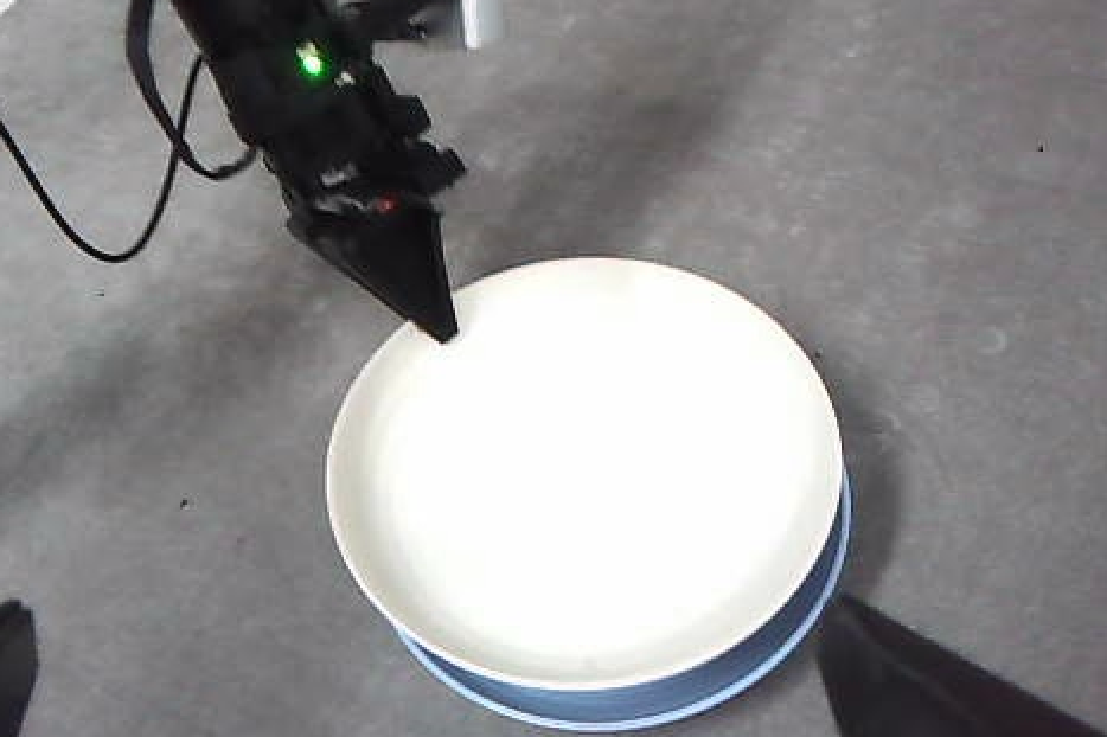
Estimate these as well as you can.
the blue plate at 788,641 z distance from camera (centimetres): 39.0
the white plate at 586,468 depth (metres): 0.457
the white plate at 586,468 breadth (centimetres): 20.0
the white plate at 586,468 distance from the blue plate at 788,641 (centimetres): 10.8
